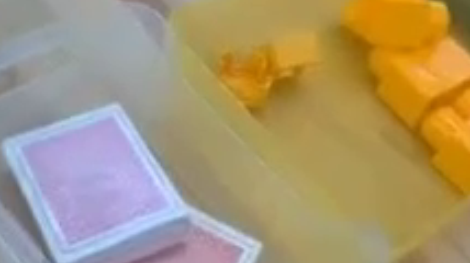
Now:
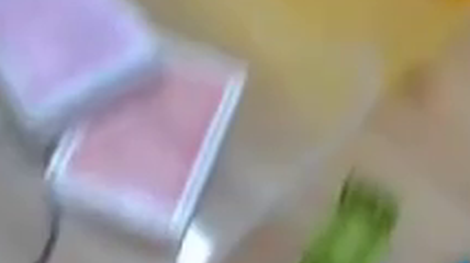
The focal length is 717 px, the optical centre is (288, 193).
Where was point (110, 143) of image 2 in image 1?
out of view
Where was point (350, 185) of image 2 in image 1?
out of view
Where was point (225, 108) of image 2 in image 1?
out of view
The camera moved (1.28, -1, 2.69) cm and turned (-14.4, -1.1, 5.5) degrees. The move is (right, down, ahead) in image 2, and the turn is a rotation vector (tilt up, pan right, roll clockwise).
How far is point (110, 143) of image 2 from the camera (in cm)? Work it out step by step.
Same point in image 1: out of view, so can't triangulate
Depth ≈ 32.2 cm
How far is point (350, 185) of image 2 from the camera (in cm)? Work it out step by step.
Same point in image 1: out of view, so can't triangulate
Depth ≈ 34.6 cm
